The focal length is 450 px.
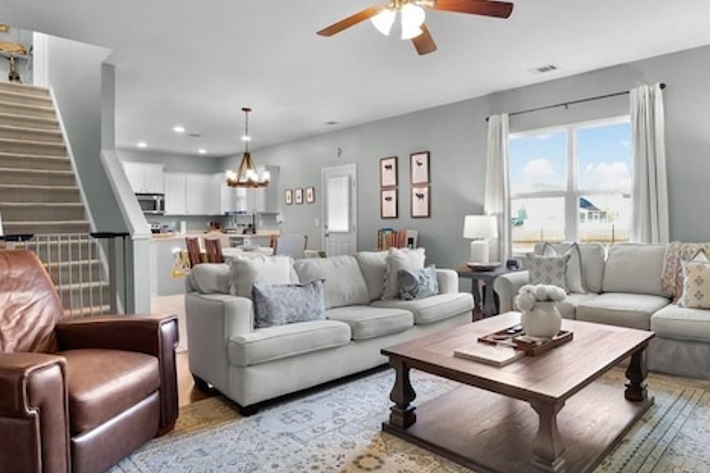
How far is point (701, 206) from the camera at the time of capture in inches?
151

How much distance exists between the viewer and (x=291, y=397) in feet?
9.96

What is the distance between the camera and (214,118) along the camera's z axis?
7.10 m

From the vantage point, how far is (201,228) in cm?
1138

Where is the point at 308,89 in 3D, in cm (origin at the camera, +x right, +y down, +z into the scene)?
(-53, -175, 543)

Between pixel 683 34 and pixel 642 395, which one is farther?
pixel 683 34

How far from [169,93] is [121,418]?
457cm

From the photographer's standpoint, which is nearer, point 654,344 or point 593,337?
point 593,337

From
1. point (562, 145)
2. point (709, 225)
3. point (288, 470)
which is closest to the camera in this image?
point (288, 470)

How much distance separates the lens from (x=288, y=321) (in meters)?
3.06

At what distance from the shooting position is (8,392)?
1.75m

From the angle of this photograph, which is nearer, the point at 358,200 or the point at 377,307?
the point at 377,307

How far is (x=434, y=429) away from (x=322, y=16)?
2.97 meters

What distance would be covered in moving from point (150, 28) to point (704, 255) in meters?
4.82

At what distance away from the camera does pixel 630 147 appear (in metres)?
4.31

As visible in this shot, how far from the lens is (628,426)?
2276 mm

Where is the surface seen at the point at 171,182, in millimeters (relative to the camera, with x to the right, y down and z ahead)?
(-3988, -1209, 10462)

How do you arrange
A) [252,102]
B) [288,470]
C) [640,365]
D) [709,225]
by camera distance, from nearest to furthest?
[288,470]
[640,365]
[709,225]
[252,102]

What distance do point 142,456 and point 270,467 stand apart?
66 cm

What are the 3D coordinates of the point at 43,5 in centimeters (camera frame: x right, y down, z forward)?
(-219, -164, 344)

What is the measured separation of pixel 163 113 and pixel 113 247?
2.98 metres

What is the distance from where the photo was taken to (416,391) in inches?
118

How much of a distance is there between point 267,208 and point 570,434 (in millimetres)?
8277
